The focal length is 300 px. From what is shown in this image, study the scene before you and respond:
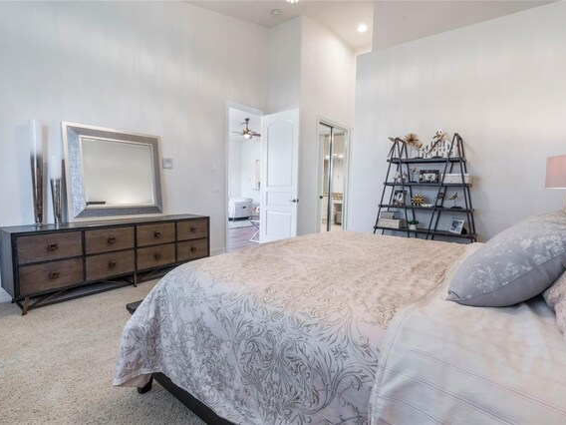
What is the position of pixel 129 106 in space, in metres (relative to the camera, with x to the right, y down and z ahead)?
(-1.72, -1.19, 3.43)

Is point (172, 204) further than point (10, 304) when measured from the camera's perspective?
Yes

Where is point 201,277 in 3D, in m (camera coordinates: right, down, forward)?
(-0.33, 0.27, 1.26)

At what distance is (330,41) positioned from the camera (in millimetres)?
5004

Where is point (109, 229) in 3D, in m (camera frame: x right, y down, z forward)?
(-1.62, 0.16, 2.87)

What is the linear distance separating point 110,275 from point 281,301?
249cm

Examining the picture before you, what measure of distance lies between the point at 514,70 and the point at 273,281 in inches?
135

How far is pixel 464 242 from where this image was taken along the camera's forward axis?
3341 millimetres

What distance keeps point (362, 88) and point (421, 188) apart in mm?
1575

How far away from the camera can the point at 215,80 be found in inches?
166

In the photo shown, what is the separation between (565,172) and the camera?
2229 mm

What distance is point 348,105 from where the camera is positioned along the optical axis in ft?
18.5

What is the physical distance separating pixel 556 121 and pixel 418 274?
107 inches

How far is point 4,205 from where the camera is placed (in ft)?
8.85

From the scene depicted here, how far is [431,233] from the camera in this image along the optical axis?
3.35 metres

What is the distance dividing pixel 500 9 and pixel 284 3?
2550 mm

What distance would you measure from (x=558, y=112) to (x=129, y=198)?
14.6ft

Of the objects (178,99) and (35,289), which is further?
(178,99)

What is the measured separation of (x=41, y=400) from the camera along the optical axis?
4.93 ft

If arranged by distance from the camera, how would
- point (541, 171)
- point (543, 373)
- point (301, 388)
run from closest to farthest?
point (543, 373)
point (301, 388)
point (541, 171)

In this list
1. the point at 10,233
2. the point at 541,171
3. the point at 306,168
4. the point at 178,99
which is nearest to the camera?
the point at 10,233

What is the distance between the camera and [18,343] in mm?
2009
